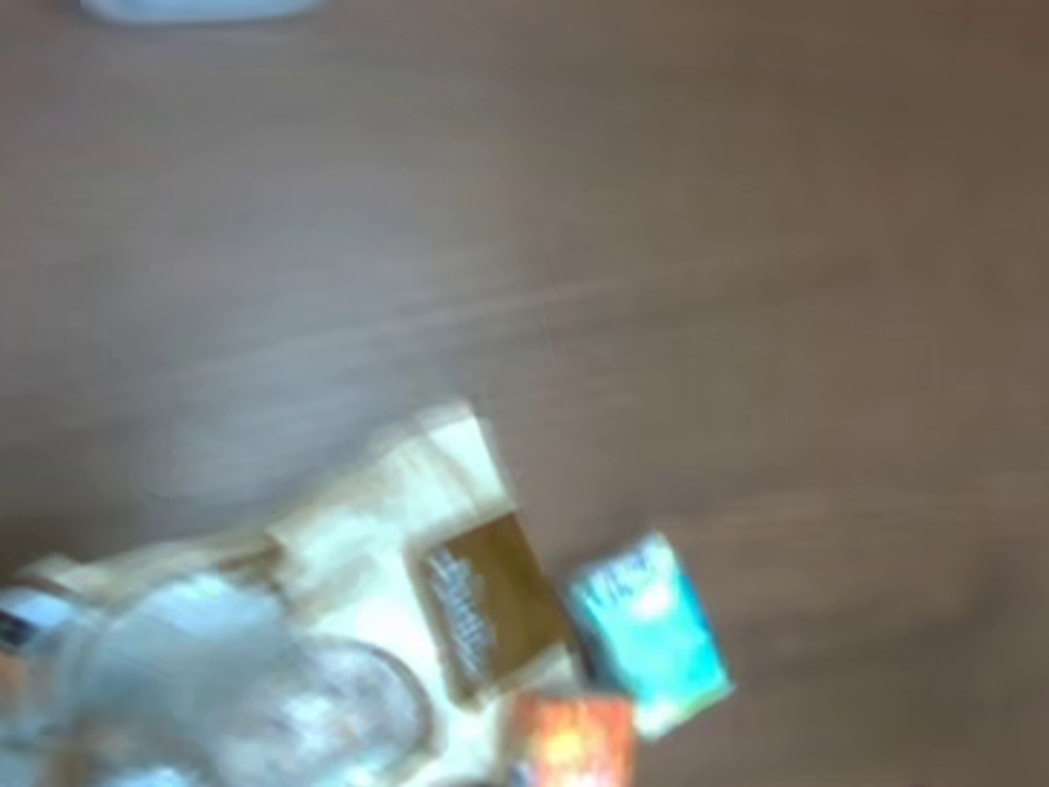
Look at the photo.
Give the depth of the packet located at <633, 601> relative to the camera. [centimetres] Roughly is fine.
39 cm

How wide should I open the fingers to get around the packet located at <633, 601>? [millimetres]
51 mm

